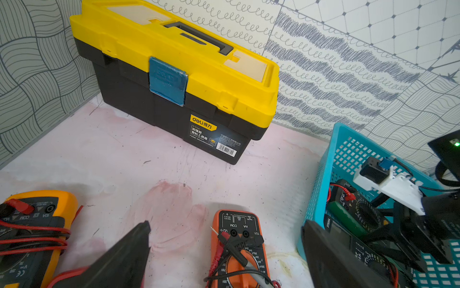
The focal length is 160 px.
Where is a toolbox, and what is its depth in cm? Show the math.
Position in the image: (175, 75)
Edge pixels: (71, 26), (270, 121)
Apparent size = √((270 - 71)² + (121 - 26)²) = 221 px
True size ≈ 34.4 cm
Depth = focal length × true size / apparent size = 160 × 34.4 / 221 = 24.9 cm
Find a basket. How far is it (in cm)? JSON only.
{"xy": [350, 147], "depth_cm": 42.9}
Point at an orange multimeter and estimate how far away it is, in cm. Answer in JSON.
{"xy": [240, 223], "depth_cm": 25.0}
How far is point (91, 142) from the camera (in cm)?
29.9
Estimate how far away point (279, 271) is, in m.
0.25
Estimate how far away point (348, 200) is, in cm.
32.1
